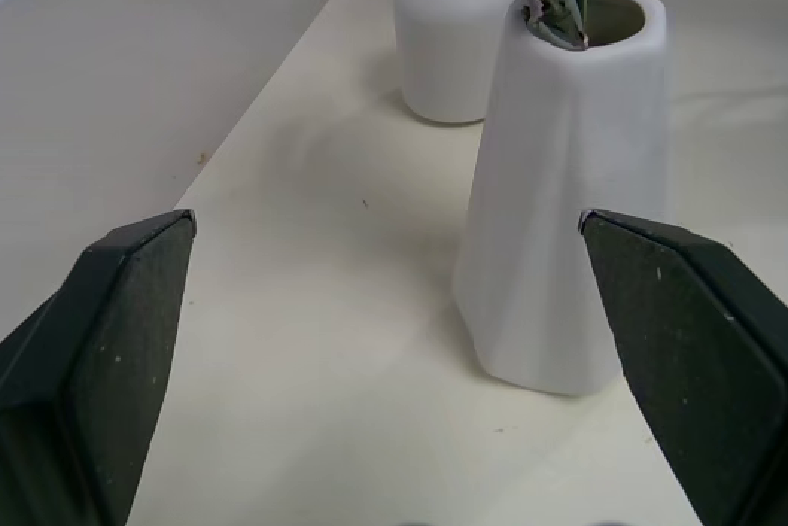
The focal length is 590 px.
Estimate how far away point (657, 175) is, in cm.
16.2
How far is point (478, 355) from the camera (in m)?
0.216
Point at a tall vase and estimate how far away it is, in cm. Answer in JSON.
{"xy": [574, 142], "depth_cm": 15.2}
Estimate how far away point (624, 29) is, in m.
0.154
